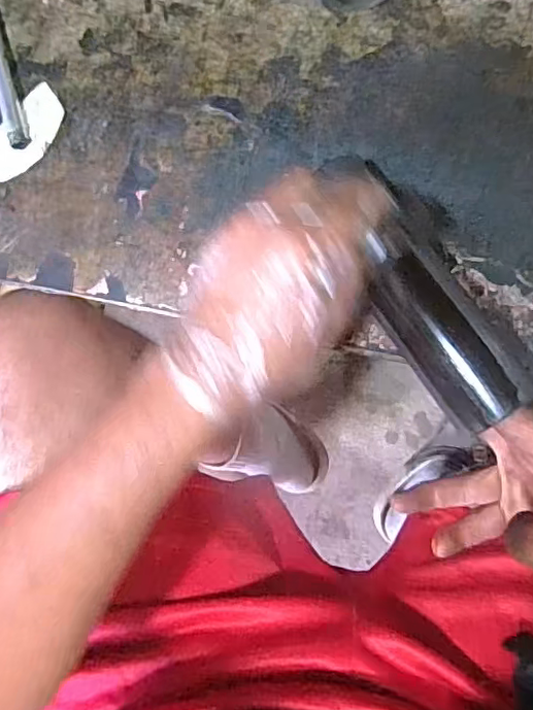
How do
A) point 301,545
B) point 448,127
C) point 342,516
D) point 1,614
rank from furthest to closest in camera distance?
point 342,516, point 301,545, point 448,127, point 1,614

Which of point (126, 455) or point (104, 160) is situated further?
point (104, 160)

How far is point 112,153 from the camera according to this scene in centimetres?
39.9

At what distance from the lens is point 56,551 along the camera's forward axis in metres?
0.283

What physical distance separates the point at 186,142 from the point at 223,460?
0.415 metres

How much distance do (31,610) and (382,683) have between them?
0.242 meters

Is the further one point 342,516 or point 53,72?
point 342,516

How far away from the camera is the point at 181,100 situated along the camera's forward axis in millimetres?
396

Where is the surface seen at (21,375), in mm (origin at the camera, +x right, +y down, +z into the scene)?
(-194, 14, 473)

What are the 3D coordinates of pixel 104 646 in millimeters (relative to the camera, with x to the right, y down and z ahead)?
(-108, 192, 422)

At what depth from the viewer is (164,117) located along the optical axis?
1.301 ft

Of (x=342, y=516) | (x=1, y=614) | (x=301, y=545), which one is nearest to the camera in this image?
(x=1, y=614)

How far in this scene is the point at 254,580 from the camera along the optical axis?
48.9cm

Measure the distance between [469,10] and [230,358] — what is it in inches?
12.30

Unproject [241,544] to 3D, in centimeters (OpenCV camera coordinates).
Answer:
(-1.9, 15.2, 50.0)

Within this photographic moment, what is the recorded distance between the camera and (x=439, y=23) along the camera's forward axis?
382mm

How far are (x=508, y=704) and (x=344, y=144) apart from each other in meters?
0.384

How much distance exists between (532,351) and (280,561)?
270 mm

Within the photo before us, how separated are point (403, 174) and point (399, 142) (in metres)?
0.023

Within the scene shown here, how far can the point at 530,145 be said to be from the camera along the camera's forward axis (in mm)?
378

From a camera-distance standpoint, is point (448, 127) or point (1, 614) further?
point (448, 127)

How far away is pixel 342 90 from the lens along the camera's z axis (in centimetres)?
38.9

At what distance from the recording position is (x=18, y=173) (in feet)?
1.321
